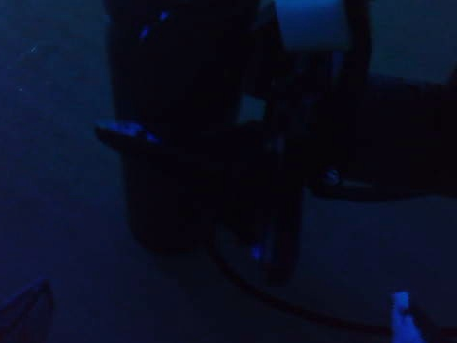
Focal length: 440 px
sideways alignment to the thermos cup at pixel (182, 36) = 22 mm to the left
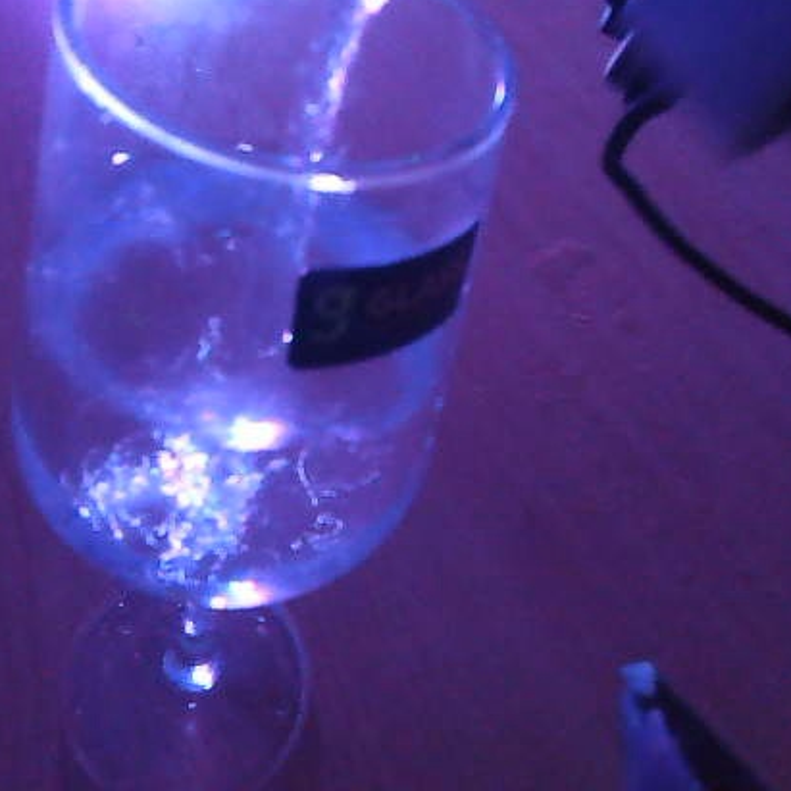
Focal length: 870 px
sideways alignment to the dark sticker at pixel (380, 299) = 11 mm to the right
